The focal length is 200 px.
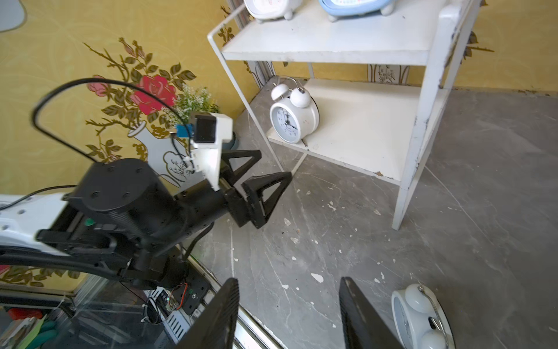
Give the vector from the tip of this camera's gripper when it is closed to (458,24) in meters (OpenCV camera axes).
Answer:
(0.113, -0.144, 0.034)

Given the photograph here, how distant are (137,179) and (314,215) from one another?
1.205ft

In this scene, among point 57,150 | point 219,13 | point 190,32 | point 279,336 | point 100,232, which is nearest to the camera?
point 100,232

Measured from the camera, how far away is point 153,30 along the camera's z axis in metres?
0.59

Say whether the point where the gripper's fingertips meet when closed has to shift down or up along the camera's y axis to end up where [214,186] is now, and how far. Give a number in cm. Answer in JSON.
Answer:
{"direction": "up", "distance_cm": 3.7}

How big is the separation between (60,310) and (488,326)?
0.98m

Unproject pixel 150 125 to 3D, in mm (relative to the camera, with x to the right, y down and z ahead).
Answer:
(-448, -155, 650)

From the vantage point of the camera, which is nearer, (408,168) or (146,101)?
(408,168)

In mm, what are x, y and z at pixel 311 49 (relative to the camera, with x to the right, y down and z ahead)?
(29, -128, 213)

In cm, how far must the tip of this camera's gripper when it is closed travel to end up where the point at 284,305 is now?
35.1

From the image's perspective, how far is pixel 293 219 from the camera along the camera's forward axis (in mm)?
484

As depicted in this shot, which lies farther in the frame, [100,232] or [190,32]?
[190,32]

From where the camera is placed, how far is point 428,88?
156mm

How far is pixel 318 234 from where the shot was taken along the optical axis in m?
0.45

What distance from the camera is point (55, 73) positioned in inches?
18.27

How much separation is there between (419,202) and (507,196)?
147 millimetres

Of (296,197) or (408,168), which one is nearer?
(408,168)

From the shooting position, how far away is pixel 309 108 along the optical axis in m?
0.34

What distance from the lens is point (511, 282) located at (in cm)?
30.8

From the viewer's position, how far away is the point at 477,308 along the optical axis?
30.4 centimetres

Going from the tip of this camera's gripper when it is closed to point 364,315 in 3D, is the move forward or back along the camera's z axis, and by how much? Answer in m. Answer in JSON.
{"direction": "back", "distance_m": 0.026}

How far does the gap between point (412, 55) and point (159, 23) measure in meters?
0.74

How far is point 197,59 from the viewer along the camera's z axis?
0.72 meters

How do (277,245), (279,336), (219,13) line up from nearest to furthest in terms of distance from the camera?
1. (279,336)
2. (277,245)
3. (219,13)

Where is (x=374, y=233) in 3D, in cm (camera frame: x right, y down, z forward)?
(18.7, 11.3, 40.9)

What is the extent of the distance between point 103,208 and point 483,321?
50.6 centimetres

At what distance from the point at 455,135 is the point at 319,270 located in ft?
1.44
